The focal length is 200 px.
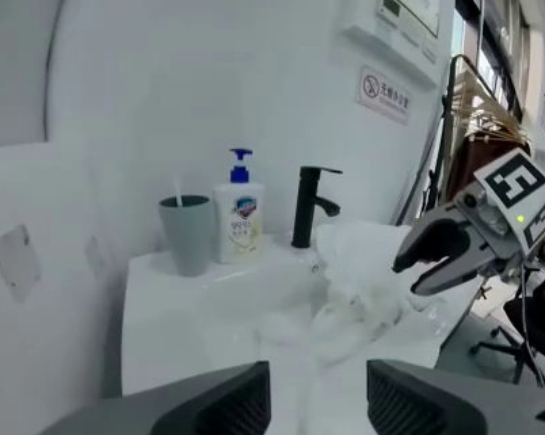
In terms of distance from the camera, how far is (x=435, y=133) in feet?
2.018

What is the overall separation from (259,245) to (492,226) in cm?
36.9

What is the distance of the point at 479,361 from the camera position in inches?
27.24

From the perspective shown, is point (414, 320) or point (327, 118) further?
point (327, 118)

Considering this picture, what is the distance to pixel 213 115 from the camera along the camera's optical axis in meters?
0.403

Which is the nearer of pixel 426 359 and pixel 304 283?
pixel 426 359

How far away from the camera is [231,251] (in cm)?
36.5

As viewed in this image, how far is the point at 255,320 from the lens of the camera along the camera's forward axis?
25.3 cm

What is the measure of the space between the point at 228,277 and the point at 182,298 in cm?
8.5

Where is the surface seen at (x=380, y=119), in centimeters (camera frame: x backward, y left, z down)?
(-56.6, -31.3, -31.6)

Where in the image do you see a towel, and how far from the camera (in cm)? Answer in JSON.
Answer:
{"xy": [319, 382], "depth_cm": 15.6}

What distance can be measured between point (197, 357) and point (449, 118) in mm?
962

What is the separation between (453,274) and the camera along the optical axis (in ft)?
0.503

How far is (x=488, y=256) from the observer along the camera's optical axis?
0.135 m

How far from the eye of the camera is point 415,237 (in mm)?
214

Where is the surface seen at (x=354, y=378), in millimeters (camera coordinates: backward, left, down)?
(-154, -79, 163)

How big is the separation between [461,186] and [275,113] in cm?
132.1

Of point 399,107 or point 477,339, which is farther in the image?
point 477,339
